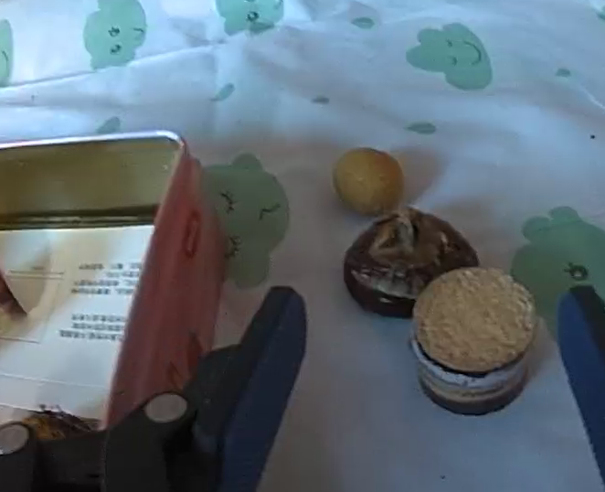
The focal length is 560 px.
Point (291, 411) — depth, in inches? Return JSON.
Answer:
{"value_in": 6.4}
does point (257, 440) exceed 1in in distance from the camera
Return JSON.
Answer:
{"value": true}
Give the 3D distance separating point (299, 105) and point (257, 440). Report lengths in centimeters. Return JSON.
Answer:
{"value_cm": 19.2}
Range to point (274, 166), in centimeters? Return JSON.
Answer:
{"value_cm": 23.2}
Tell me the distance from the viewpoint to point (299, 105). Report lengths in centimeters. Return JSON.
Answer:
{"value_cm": 25.6}
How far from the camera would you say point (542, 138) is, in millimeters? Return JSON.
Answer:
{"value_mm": 222}
